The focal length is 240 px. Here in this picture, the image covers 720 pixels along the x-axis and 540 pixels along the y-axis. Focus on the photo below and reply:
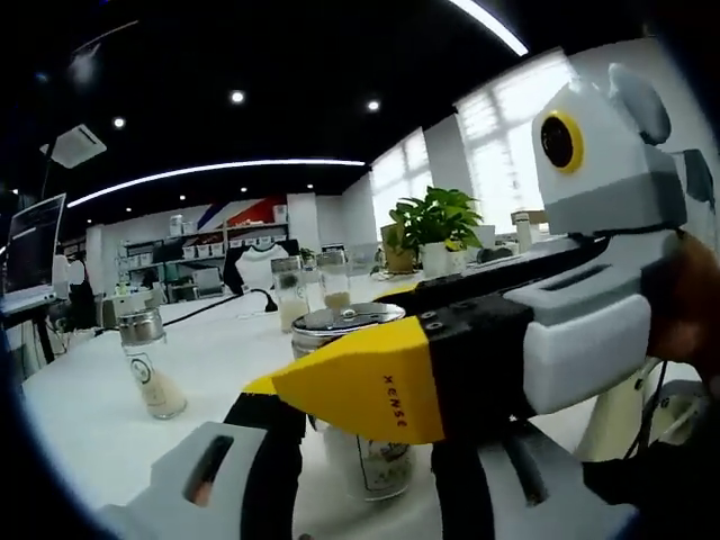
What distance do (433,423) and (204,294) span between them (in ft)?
15.505

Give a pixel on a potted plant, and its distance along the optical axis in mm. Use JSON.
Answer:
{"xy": [433, 221], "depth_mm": 860}

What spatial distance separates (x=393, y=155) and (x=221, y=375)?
4.079 meters

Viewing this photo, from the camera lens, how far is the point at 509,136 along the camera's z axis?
1.851m

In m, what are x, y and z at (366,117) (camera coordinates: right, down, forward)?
(-0.018, -2.290, 3.078)

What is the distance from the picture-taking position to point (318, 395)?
49 millimetres

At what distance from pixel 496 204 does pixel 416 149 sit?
62.27 inches

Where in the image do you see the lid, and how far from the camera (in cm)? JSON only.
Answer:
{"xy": [347, 318], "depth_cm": 8.2}

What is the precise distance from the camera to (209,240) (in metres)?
4.309

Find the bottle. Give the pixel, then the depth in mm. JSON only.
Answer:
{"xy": [383, 464], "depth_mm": 75}

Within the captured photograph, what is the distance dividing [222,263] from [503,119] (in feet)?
17.722

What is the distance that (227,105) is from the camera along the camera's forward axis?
6.784 ft

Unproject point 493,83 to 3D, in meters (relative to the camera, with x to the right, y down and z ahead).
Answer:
(1.414, -2.068, 1.758)

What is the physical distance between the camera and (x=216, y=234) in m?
4.382

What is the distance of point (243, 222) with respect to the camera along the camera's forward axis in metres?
4.757

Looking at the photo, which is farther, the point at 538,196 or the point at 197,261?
the point at 197,261

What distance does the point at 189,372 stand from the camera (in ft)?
0.664

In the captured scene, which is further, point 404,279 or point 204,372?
point 404,279

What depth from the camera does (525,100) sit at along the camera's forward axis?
1.517m

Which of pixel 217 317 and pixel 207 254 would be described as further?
pixel 207 254
